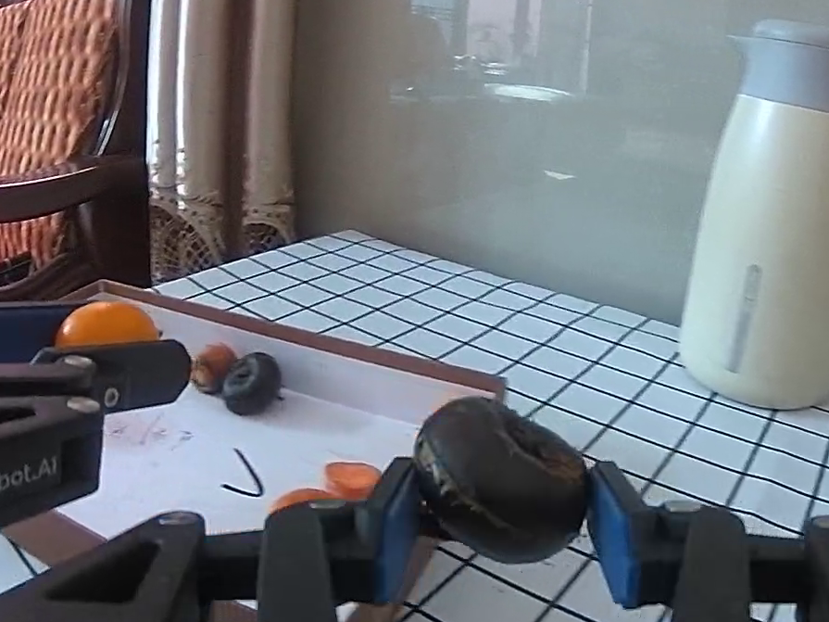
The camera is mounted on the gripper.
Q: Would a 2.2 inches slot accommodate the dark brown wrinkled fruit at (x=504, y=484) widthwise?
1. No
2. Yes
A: 2.
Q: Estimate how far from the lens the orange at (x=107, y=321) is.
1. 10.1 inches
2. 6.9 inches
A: 2.
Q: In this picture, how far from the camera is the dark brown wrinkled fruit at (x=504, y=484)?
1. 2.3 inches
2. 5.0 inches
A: 2.
